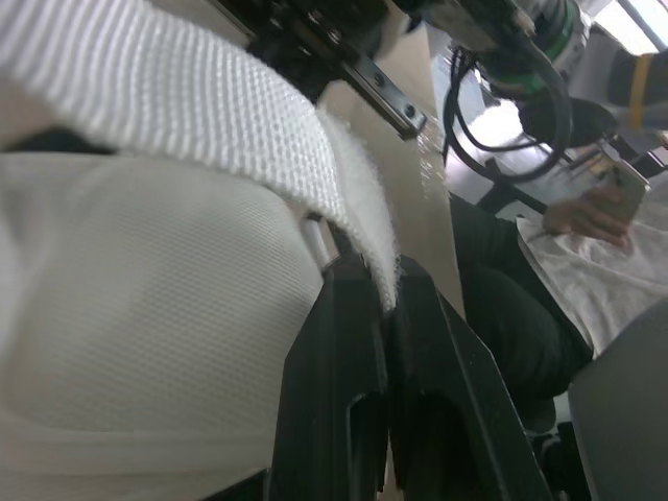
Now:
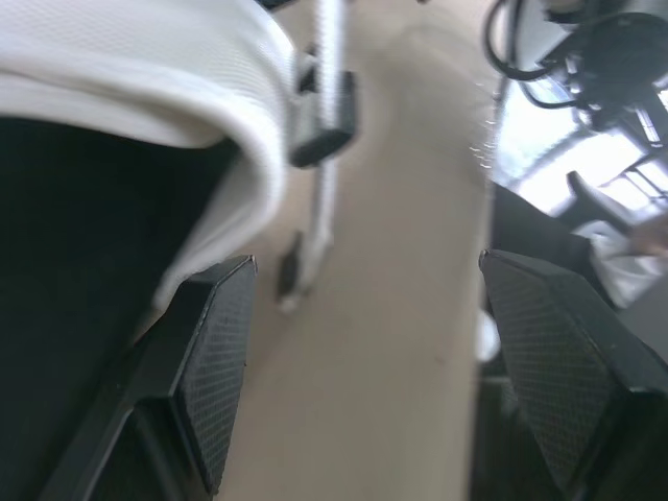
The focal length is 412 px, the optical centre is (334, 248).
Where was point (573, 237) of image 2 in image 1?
[501, 222]
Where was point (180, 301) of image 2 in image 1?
on the gripper
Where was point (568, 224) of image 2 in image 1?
[493, 210]
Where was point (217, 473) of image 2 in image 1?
on the gripper
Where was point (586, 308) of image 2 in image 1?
on the gripper
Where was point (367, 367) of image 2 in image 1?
out of view
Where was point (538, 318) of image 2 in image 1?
on the gripper
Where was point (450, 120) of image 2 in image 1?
[414, 201]
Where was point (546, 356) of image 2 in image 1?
on the gripper
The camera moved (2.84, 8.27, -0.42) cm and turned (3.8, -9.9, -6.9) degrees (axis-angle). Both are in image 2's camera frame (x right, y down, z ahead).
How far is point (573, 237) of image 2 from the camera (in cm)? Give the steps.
In image 1: (501, 222)
Lens distortion: small
Corrected for the turn = (501, 222) rotated by (-3.8, 9.9, 6.9) degrees = (591, 275)
Disparity in y = 275 - 237 = 38 px
Pixels from centre = 275 - 248 = 27 px
Depth = (focal length * move down - pixels from centre * move ahead) / disparity = (412 * 8.27 - 27 * (-0.42)) / 38 = (3407.24 - (-11.34)) / 38 = 3418.58 / 38 = 90.0 cm
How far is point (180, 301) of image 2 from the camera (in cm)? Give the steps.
In image 1: it moves with the camera, so can't triangulate
Depth ~ 7.1 cm
